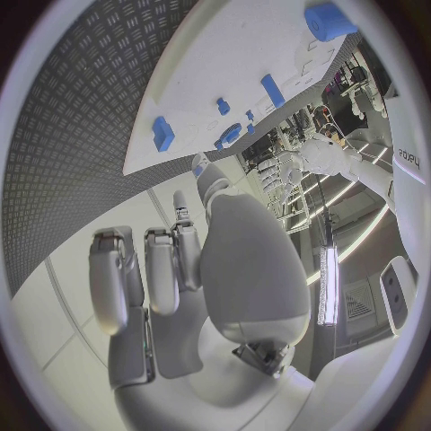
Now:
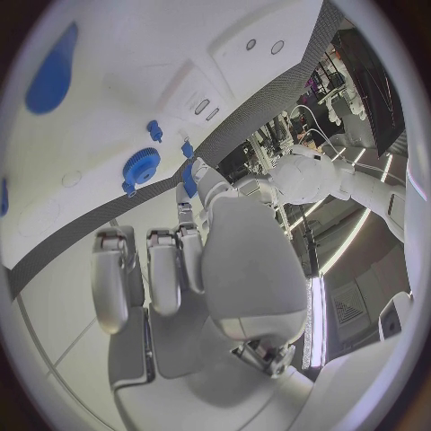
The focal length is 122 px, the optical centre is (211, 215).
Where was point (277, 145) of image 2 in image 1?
[301, 133]
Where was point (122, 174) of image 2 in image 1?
[218, 135]
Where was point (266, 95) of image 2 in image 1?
[296, 98]
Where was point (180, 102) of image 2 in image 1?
[261, 104]
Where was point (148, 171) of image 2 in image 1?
[234, 137]
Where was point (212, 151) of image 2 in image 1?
[254, 133]
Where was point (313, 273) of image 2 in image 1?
[329, 244]
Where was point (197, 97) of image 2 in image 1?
[268, 102]
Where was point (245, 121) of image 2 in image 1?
[280, 113]
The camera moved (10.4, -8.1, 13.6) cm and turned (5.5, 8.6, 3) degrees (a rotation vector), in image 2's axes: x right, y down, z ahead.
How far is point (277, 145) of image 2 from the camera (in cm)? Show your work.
In image 1: (301, 133)
Lens distortion: too large to triangulate
Depth ~ 61.9 cm
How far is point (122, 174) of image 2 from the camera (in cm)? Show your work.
In image 1: (218, 135)
Lens distortion: too large to triangulate
Depth ~ 15.4 cm
